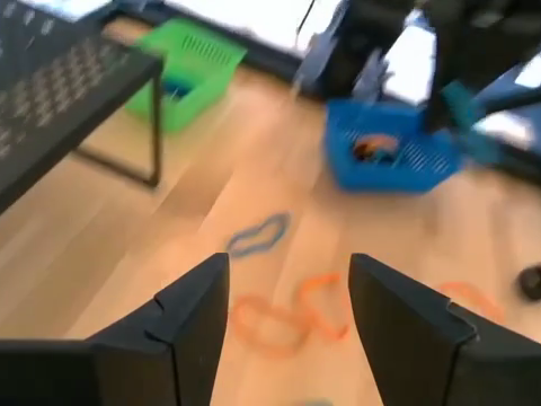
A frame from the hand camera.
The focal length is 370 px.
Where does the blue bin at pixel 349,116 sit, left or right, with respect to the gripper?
right
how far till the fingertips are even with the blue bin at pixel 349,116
39.3 cm
